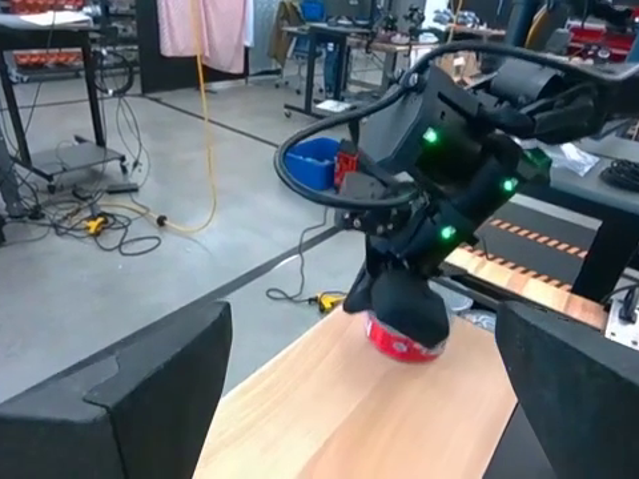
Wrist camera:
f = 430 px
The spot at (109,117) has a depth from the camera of 3.89 meters.
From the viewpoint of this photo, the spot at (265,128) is 4.26 meters away.
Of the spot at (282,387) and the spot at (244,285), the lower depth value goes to the spot at (282,387).
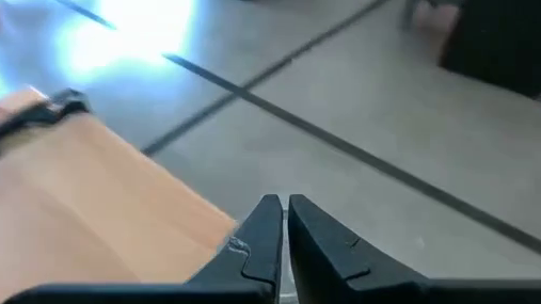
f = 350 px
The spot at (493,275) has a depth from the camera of 1.31 meters.
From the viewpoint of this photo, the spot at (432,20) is 2.75 meters away.
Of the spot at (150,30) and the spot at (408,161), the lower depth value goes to the spot at (408,161).
